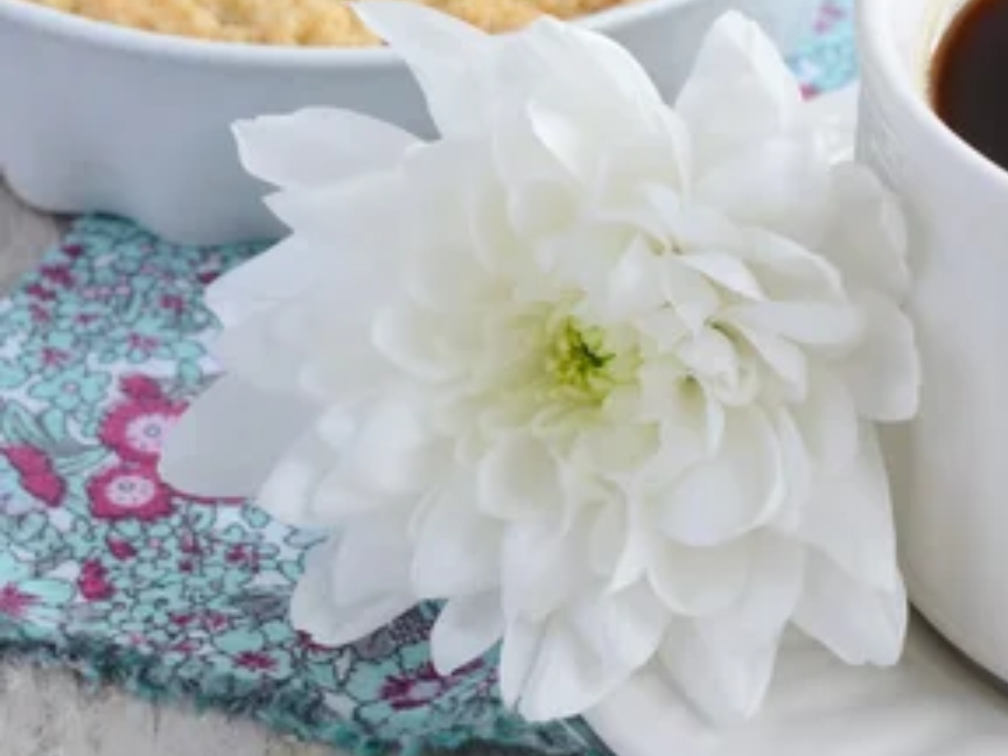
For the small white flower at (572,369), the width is 7.7 cm.
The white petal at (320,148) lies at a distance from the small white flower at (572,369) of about 3.9 cm.
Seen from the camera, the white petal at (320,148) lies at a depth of 51.2 cm.
